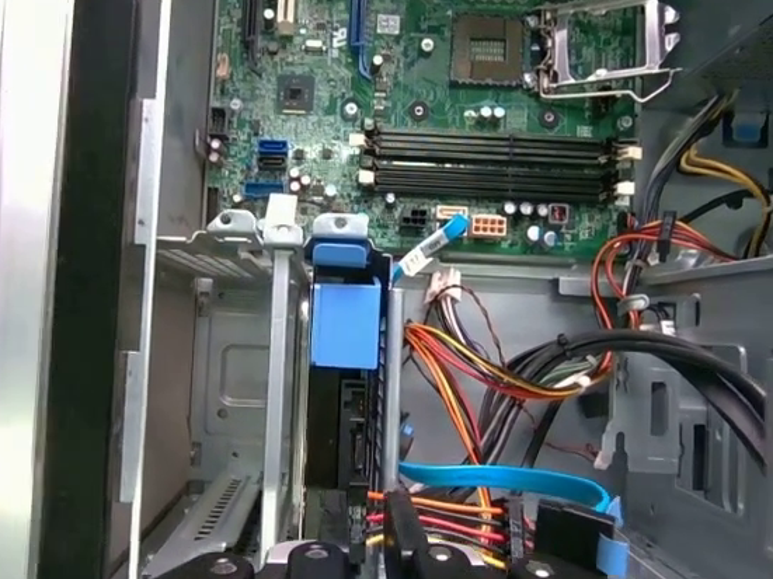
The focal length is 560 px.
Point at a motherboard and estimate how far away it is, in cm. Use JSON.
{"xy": [375, 91], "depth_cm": 32.5}
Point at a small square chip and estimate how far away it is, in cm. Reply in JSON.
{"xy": [293, 87], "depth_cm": 32.4}
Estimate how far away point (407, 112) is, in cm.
32.5
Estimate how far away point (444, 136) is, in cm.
31.9
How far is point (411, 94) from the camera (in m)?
0.325
